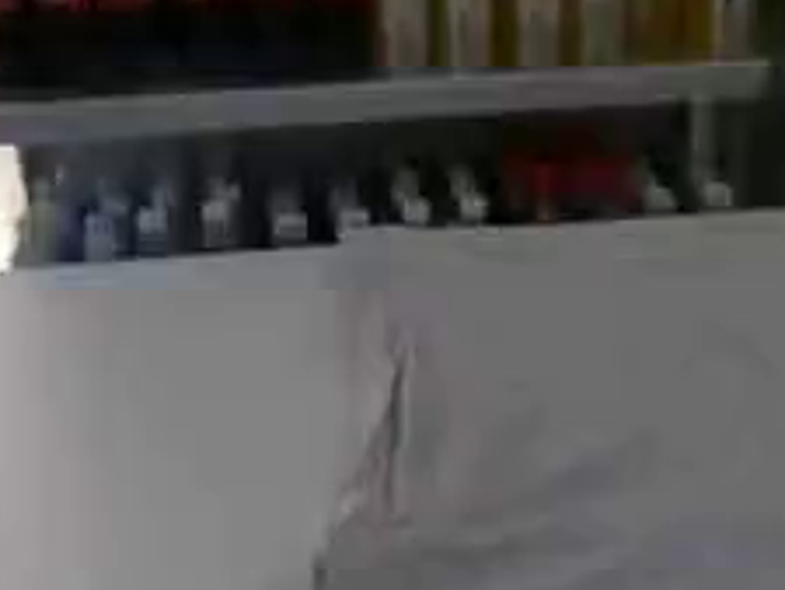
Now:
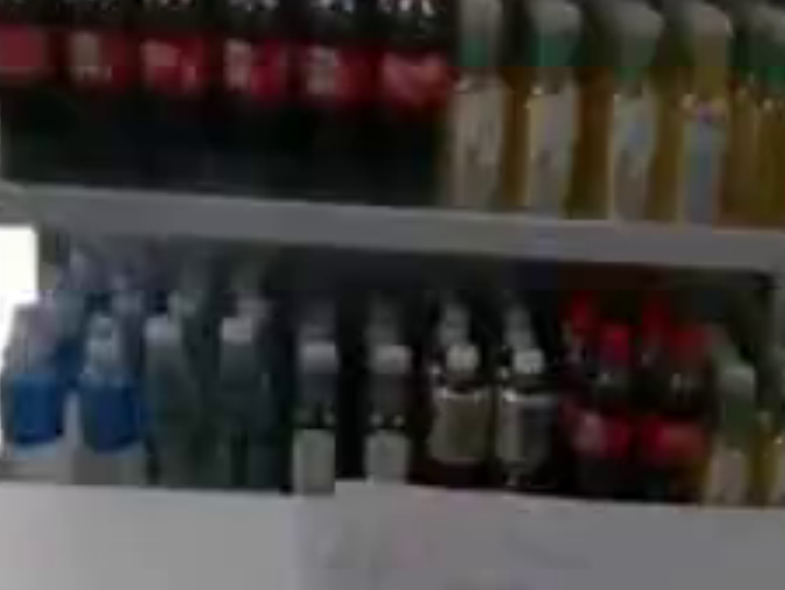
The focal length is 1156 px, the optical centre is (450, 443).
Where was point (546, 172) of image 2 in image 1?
[467, 36]
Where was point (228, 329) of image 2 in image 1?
[207, 211]
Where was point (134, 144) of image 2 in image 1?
[103, 57]
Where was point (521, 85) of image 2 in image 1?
out of view
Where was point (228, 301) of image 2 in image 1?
[204, 190]
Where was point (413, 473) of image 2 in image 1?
hidden
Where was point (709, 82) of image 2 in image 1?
out of view
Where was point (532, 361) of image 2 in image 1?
[477, 208]
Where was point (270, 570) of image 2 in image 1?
[287, 282]
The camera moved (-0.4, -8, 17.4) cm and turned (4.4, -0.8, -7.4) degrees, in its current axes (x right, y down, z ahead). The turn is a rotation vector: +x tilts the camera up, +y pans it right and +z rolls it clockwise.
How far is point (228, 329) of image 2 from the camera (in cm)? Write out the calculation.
Same point in image 1: (207, 211)
Lens distortion: small
Without the rotation = (207, 211) rotated by (-4.4, 0.8, 7.4) degrees = (253, 275)
Shift in y = 275 - 329 = -54 px
Pixels from centre = 275 - 443 = -168 px
Depth = (focal length * move down - pixels from centre * move ahead) / shift = (1156 * (-8) - (-168) * 17.4) / (-54) = (-9248 - (-2923.2)) / (-54) = -6324.8 / (-54) = 117.1 cm
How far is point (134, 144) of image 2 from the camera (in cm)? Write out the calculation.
Same point in image 1: (103, 57)
Lens distortion: small
Without the rotation = (103, 57) rotated by (-4.4, 0.8, 7.4) degrees = (174, 115)
Shift in x = 174 - 134 = 40 px
Pixels from centre = 174 - 450 = -276 px
Depth = (focal length * move right - pixels from centre * move ahead) / shift = (1156 * (-0.4) - (-276) * 17.4) / 40 = (-462.4 - (-4802.4)) / 40 = 4340 / 40 = 108.5 cm
